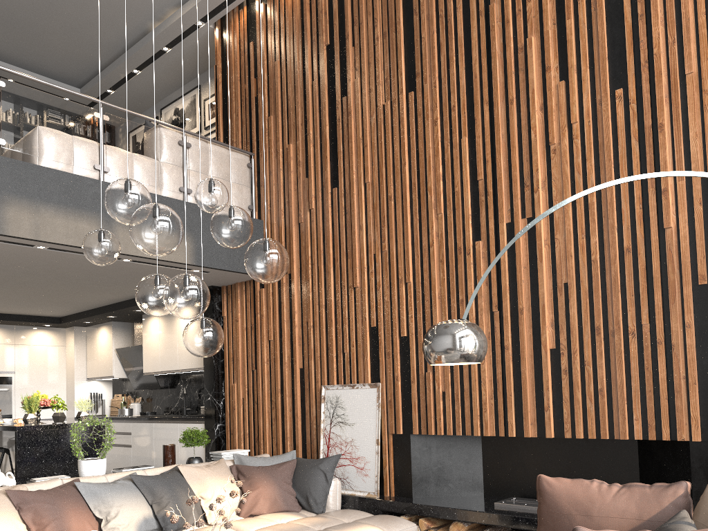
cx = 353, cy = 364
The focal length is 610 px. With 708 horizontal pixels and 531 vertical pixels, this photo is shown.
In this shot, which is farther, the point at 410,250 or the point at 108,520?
the point at 410,250

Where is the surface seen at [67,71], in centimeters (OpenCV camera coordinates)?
(-397, -405, 839)

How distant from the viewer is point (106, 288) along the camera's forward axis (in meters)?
6.86

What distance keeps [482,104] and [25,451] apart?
5342 mm

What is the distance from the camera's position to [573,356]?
165 inches

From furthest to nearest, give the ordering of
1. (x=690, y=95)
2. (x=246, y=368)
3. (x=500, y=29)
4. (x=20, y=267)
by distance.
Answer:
1. (x=246, y=368)
2. (x=20, y=267)
3. (x=500, y=29)
4. (x=690, y=95)

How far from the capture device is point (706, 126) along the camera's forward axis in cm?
368

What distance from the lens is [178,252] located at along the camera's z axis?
567cm

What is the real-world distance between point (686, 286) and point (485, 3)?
8.98ft

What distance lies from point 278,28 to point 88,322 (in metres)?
4.97

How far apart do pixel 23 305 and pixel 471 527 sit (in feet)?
20.9

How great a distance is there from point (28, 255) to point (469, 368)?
3.86 metres

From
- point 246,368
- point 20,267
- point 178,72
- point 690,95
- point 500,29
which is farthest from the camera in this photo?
point 178,72

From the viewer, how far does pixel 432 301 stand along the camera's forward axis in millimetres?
4987

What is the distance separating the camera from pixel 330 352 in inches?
227

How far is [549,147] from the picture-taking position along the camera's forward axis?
4.37 m

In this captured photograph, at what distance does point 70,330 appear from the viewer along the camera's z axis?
9402mm

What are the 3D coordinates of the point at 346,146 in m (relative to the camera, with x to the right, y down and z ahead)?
(-0.07, -2.04, 5.68)

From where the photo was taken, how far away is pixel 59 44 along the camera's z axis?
25.4ft

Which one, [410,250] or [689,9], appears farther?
[410,250]

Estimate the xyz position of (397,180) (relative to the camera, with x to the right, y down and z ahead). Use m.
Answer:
(0.38, -1.60, 5.26)

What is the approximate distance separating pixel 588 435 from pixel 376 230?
2543mm

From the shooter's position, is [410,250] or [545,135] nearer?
[545,135]
